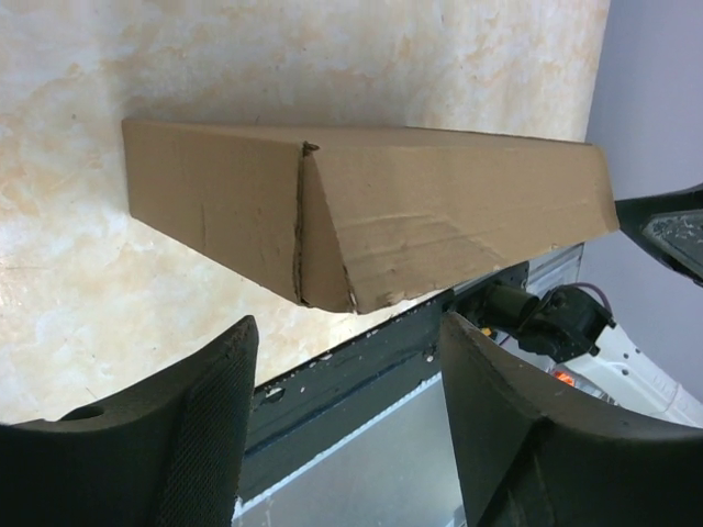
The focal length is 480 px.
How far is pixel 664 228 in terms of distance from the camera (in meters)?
0.310

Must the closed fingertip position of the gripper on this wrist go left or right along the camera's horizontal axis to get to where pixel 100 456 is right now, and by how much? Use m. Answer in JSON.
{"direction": "left", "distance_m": 0.029}

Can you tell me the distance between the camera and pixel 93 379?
32.4 cm

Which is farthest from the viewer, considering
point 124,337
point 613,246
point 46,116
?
point 613,246

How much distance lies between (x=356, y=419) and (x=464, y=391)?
45.1 centimetres

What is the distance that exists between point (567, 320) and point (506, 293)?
9.6cm

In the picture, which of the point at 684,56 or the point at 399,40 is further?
the point at 684,56

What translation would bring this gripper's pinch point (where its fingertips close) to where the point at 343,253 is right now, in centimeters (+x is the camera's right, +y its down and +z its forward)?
(-0.3, -2.3, 1.6)

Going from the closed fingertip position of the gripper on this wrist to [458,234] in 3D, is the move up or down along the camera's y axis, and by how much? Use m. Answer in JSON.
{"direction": "up", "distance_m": 0.032}

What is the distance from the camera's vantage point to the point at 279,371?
44.1cm

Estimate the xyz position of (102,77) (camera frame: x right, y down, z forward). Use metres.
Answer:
(-0.144, -0.108, 0.273)

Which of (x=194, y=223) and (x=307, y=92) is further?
(x=307, y=92)

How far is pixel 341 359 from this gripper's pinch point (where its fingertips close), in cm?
35.4

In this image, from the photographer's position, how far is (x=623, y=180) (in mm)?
769

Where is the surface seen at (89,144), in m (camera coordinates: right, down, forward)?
(-0.155, -0.070, 0.278)

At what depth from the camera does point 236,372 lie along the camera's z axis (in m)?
0.114

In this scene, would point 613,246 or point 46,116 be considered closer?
point 46,116

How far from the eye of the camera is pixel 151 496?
6.7 cm

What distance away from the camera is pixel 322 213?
0.165 meters

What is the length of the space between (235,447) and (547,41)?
628mm

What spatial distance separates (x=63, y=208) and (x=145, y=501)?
265mm

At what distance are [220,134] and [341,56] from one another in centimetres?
21.5

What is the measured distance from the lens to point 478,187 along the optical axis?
0.726ft

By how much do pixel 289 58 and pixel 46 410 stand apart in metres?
0.295

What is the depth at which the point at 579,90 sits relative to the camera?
2.225 feet

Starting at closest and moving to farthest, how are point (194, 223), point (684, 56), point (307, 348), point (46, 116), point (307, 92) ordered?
point (194, 223) < point (46, 116) < point (307, 92) < point (307, 348) < point (684, 56)

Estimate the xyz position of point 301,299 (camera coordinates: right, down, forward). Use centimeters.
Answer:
(-1.9, 1.4, 18.1)
